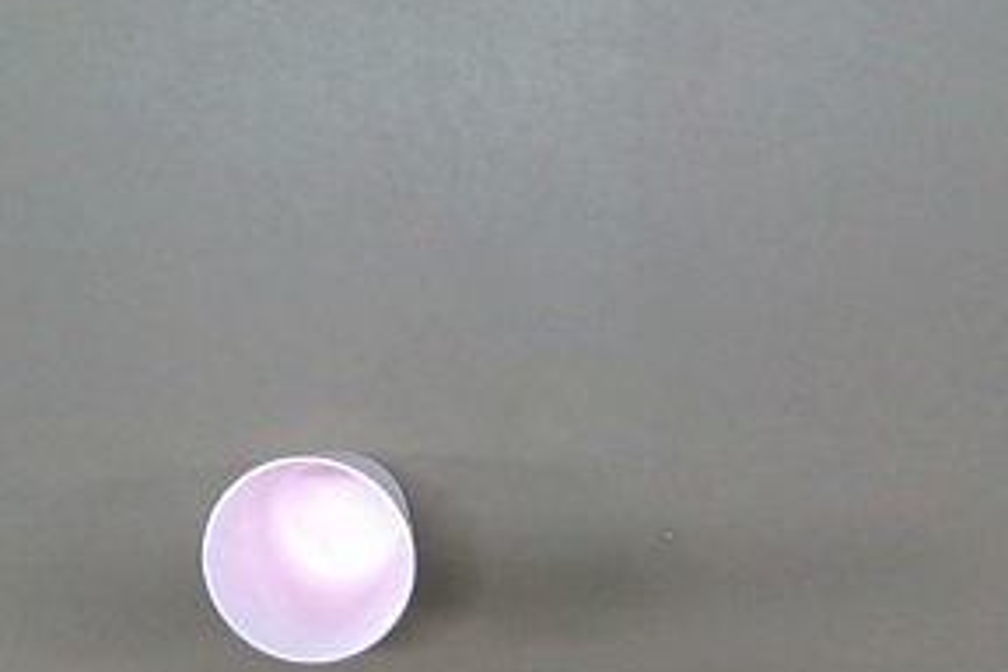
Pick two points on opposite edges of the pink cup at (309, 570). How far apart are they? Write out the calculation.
Real span ≈ 8.1 cm
Opposite edges: (309, 456), (309, 663)
Span in the image = 663 − 456 = 207 px
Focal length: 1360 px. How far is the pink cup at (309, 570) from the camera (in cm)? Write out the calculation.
Distance = focal length × real span ÷ span in the image = 1360 × 8.1 ÷ 207 = 53.2 cm
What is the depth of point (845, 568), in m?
0.57
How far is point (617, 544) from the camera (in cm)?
56.8
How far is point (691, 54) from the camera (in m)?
0.53
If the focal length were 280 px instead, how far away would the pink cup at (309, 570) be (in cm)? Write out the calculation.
Distance = focal length × real span ÷ span in the image = 280 × 8.1 ÷ 207 = 11.0 cm
